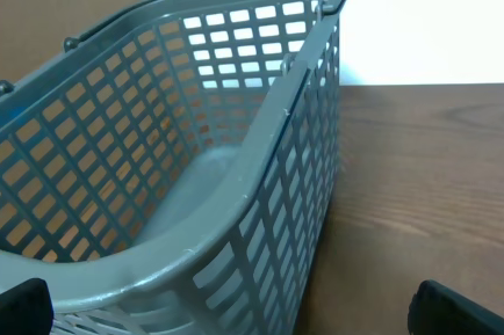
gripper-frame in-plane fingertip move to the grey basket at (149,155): left 11 centimetres, down 14 centimetres
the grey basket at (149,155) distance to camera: 51 centimetres
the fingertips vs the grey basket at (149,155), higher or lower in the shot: lower
